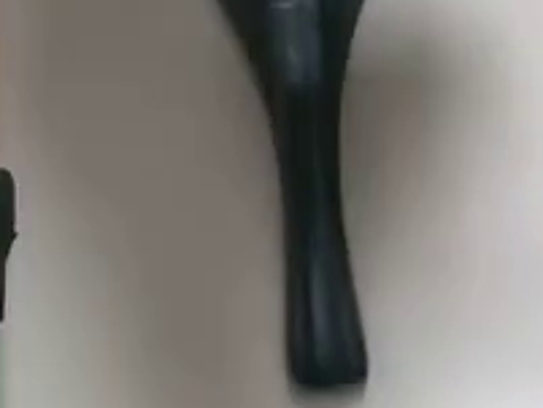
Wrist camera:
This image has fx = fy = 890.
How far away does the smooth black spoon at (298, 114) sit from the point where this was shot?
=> Approx. 9.1 in
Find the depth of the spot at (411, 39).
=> Approx. 10.2 in
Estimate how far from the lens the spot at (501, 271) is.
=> Approx. 9.8 in
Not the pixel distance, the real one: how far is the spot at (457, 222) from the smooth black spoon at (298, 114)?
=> Approx. 2.3 in
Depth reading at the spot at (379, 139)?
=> Approx. 10.1 in
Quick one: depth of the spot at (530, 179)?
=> Approx. 9.9 in
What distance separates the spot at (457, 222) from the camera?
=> Approx. 9.9 in
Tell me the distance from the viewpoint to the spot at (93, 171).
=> Approx. 10.1 in
